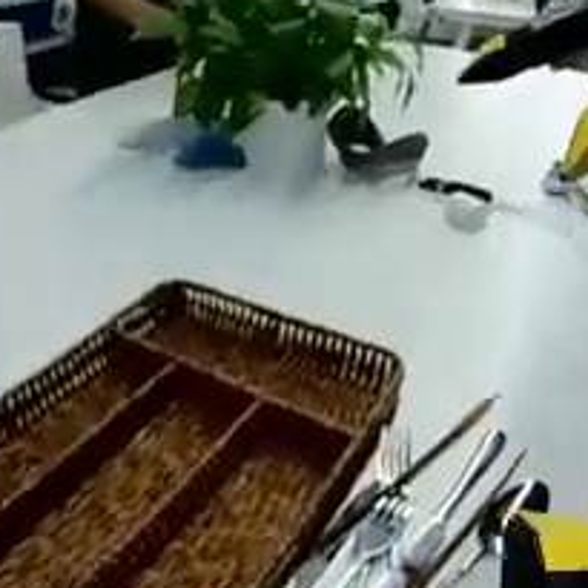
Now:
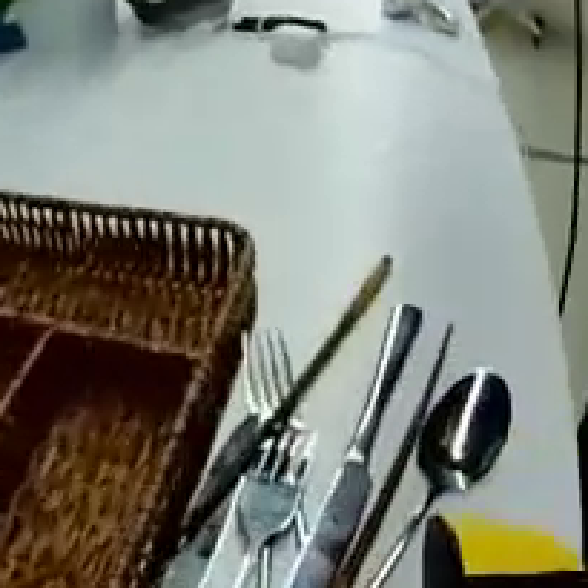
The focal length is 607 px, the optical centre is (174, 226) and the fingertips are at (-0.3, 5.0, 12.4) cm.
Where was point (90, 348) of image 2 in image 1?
[286, 416]
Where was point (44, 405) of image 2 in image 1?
[243, 448]
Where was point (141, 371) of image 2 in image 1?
[313, 438]
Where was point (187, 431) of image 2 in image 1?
[335, 482]
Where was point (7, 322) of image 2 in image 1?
[231, 388]
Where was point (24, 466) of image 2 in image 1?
[221, 483]
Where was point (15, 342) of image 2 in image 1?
[231, 403]
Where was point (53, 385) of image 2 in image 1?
[251, 436]
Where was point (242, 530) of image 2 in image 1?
[355, 550]
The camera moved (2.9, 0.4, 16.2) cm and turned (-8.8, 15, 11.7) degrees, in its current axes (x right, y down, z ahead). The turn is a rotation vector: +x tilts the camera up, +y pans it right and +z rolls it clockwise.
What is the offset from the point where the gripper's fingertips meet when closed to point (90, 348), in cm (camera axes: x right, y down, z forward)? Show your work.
In image 1: (286, 416)
Lens distortion: too large to triangulate
Depth ≈ 30.6 cm
Right of the camera ≈ -4.3 cm
Down from the camera ≈ 6.3 cm
From the fingertips = (right, down, depth) - fingertips = (-4.3, 6.3, 30.6) - (-0.3, 5.0, 12.4) = (-4.0, 1.3, 18.2) cm
Would closing now pinch that exact spot? no
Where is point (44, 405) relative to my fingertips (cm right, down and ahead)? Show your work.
In image 1: (243, 448)
Lens distortion: too large to triangulate
Depth ≈ 29.7 cm
Right of the camera ≈ -6.7 cm
Down from the camera ≈ 9.2 cm
From the fingertips = (right, down, depth) - fingertips = (-6.7, 9.2, 29.7) - (-0.3, 5.0, 12.4) = (-6.4, 4.2, 17.3) cm
Would closing now pinch that exact spot? no
